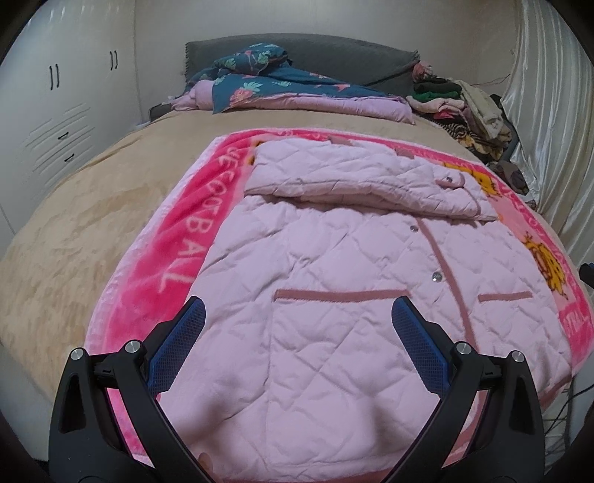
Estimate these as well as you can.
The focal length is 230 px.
Taking depth into account, what's the distance between pixel <428, 133> and pixel <156, 346>? [millimetres] Reply in plain English.
Answer: The distance is about 1415 millimetres.
What is the direct line distance between pixel <120, 340> and pixel <268, 417>? [millimetres] Reply in plain English.
Answer: roughly 186 millimetres
Figure out whether pixel <322, 113> or pixel <253, 428> is nearer the camera. Reply in plain English.
Answer: Pixel <253, 428>, I think.
In terms of depth, which comes first from the camera: pixel <120, 340> or pixel <428, 133>? Reply in plain English.
Answer: Pixel <120, 340> is in front.
Find the distance between pixel <253, 428> and pixel <322, 113>. [millimetres] Reply in plain English.
Answer: approx 1295 millimetres
Answer this for the image: pixel <412, 410> closer to the camera than pixel <156, 346>? True or false?
Answer: False.
